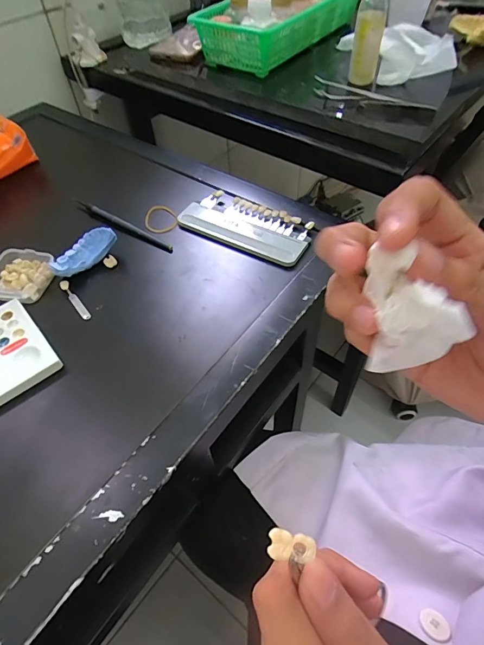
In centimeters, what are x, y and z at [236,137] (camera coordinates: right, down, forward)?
(-0.7, -23.8, 50.4)

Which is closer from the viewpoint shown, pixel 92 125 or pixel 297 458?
pixel 297 458

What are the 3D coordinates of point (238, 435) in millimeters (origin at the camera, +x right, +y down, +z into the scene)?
(-4, 120, 417)

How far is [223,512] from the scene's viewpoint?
15.97 inches

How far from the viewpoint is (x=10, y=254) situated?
399 mm

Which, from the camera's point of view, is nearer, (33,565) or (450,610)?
(33,565)

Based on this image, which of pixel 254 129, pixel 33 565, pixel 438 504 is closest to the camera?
pixel 33 565

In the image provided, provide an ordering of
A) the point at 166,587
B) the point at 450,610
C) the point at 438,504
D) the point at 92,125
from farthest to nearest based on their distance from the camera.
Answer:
the point at 166,587 → the point at 92,125 → the point at 438,504 → the point at 450,610

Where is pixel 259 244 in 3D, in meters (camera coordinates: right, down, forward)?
(0.019, -0.082, 0.411)

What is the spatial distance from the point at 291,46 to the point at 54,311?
47.0 centimetres

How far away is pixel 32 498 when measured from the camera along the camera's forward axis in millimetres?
278

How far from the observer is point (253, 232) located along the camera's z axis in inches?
16.60

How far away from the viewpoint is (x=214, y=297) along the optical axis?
14.76 inches

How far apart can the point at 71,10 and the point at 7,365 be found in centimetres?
54.1

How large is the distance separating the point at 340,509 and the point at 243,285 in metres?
0.221

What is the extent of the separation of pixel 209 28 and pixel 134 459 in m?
0.525

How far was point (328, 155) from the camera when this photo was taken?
0.438 metres

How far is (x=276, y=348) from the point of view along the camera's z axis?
33.8 cm

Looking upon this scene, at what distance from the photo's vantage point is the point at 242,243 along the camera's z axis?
0.415 m

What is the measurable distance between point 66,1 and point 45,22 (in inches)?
2.73

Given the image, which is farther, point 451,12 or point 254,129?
point 451,12

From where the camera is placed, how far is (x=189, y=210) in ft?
1.477

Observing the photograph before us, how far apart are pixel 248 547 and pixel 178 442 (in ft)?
0.577
